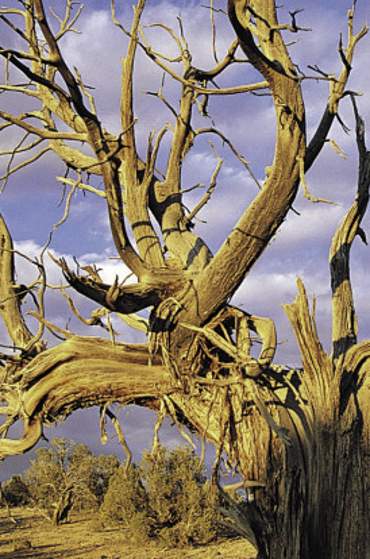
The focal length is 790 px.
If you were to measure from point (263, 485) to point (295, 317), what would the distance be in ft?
4.29

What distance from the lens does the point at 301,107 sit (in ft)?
19.7

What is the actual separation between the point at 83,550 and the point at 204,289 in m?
18.6

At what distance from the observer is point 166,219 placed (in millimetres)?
7299

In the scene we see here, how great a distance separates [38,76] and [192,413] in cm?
300

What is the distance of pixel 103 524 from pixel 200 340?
21492mm

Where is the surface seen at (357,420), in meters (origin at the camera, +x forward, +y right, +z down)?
(6.18, 1.36, 1.11)

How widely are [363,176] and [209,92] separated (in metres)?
1.55

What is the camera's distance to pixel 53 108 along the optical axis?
7.32m

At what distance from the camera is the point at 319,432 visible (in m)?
6.18

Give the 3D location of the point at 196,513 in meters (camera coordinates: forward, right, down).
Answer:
(23.82, 0.40, 6.85)

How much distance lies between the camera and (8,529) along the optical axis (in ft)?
88.3

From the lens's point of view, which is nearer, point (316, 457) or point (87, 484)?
point (316, 457)

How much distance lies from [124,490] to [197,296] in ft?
66.9

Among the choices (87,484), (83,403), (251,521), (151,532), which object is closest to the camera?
(251,521)

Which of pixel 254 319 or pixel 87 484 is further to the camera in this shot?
pixel 87 484

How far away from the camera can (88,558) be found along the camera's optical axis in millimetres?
21807

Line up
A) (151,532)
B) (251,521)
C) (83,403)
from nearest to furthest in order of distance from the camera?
(251,521) → (83,403) → (151,532)

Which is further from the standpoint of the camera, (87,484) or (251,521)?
(87,484)

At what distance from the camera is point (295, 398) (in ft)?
20.9

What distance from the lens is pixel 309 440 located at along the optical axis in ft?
20.1

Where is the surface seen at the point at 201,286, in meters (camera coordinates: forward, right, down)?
(6.37, 0.15, 0.05)

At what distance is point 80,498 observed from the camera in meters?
31.9
